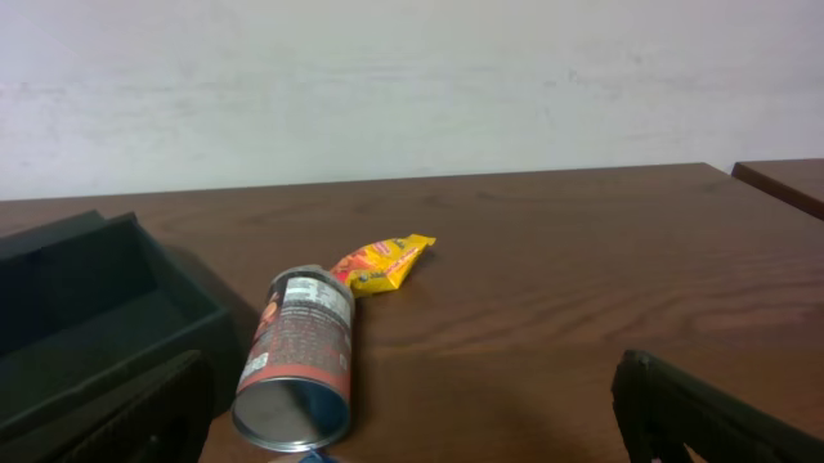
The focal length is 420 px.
(1) How deep is the small yellow packet relative to the fingertips, in the gripper's pointing direction in cm? Roughly is fine.
Solution: 25
(2) How deep is the chip can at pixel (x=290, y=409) relative to the fingertips, in the gripper's pointing direction in cm? Roughly is fine.
Solution: 10
(3) how far sideways is the chip can from the tool tip
(Unit: cm) Roughly is fine. Positive means right.
Solution: -7
(4) Does the end effector need a leftward or rightward shift to align with the small yellow packet?
Solution: left
